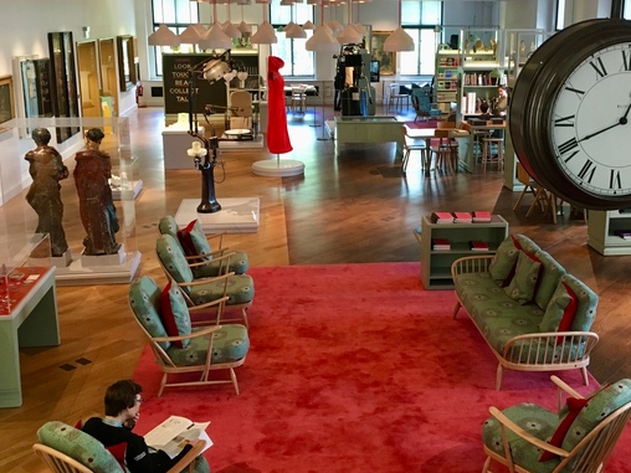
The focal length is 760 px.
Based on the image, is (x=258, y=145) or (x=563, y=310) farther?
(x=258, y=145)

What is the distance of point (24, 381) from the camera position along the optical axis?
682 centimetres

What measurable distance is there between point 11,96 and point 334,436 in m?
10.3

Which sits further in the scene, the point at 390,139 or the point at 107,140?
the point at 390,139

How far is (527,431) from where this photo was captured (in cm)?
490

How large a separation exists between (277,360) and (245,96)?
472 inches

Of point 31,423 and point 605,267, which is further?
point 605,267

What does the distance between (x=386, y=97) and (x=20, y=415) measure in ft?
69.9

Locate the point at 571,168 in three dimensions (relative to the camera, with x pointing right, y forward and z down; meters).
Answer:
(0.77, 2.21, -0.20)

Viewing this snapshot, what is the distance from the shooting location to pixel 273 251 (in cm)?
1023

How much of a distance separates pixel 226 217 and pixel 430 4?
1756cm

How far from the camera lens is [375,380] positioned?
654 cm

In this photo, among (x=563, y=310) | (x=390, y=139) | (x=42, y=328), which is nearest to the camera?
(x=563, y=310)

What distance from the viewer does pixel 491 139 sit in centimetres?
1519

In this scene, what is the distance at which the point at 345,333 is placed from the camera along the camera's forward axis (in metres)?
7.54

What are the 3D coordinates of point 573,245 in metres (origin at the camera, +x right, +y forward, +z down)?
(3.59, 10.34, 0.13)

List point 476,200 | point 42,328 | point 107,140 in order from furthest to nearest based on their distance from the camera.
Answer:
point 476,200 → point 107,140 → point 42,328

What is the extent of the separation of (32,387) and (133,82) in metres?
19.7

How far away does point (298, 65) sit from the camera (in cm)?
2684

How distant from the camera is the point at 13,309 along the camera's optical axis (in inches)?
251

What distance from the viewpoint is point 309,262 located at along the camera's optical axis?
32.0ft

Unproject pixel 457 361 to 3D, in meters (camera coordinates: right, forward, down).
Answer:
(1.29, 6.84, 1.13)

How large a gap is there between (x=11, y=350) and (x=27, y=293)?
0.62 m
